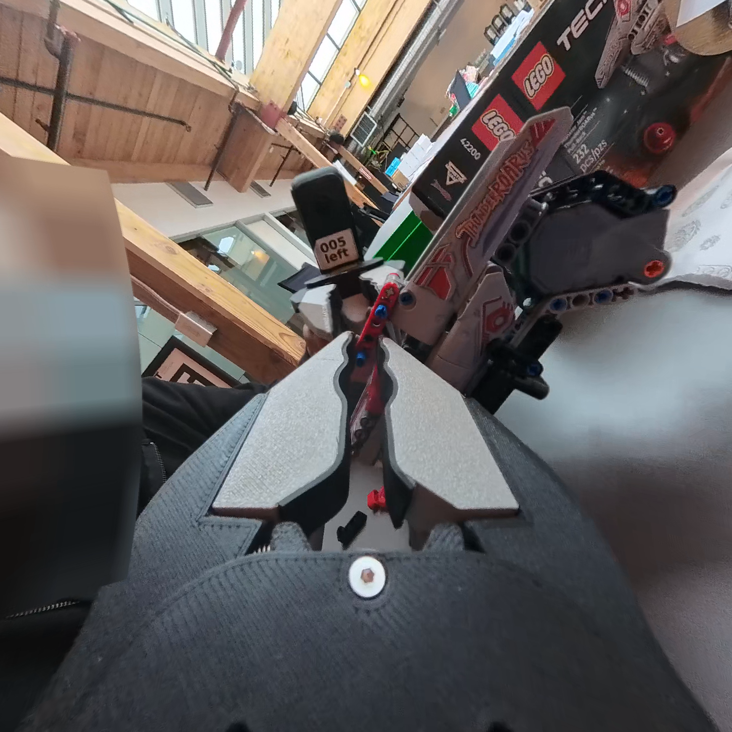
**Please identify which of the model at <495, 253> and the black Lego box at <554, 99> is nearest the camera. Tell me briefly.**
Closer: the model

**Camera-to-spot at <625, 291> range? Round it. Tell me briefly.**
About 12 centimetres.

**Along the viewing direction, how far away is the spot at <113, 145>? Round it. Tell me briefly.**
Somewhere near 331 centimetres.

